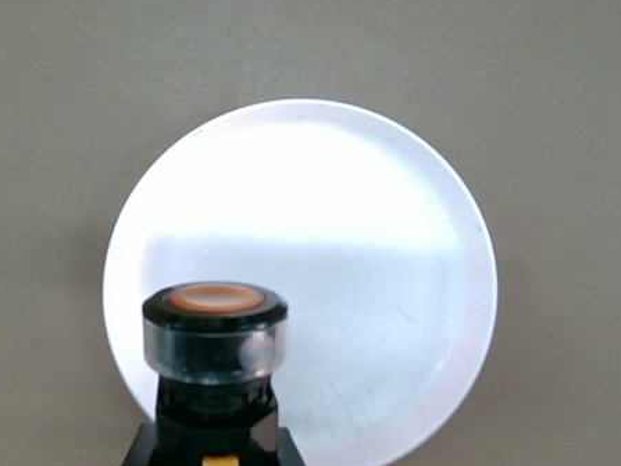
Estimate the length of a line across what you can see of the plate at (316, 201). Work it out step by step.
Physical size ≈ 18.4 cm
Edges: (121, 212), (488, 348)
Size in the image = √((488 - 121)² + (348 - 212)²) = 391 px
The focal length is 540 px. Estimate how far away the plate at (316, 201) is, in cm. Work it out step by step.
Depth = focal length × physical size / size in the image = 540 × 18.4 / 391 = 25.4 cm
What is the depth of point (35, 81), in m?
0.259
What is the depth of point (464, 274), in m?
0.251
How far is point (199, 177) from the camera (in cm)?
25.3
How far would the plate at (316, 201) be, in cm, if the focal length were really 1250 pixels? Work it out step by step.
Depth = focal length × physical size / size in the image = 1250 × 18.4 / 391 = 58.8 cm
